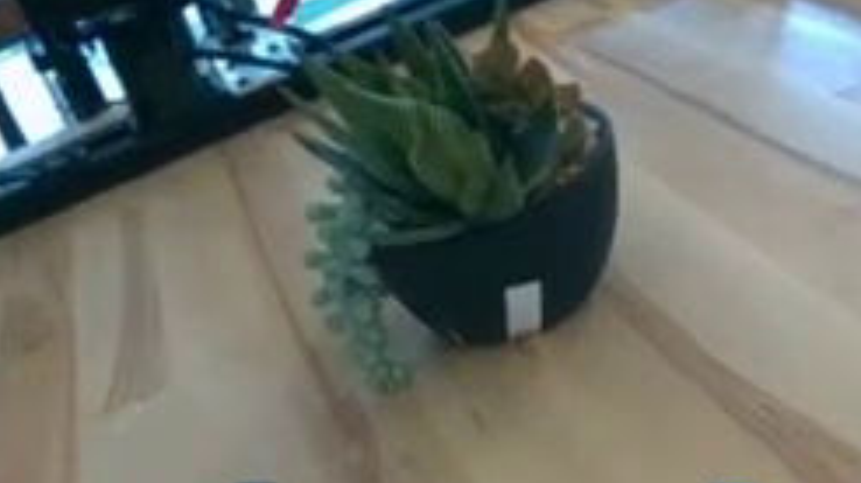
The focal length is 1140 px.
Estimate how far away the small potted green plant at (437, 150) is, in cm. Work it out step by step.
Actual span ≈ 10.7 cm
Endpoints: (395, 45), (512, 338)
Span in pixels = √((512 − 395)² + (338 − 45)²) = 315 px
Depth = focal length × actual span / span in pixels = 1140 × 10.7 / 315 = 38.7 cm
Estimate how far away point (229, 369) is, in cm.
47.0
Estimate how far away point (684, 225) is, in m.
0.443
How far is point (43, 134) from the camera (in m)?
0.760
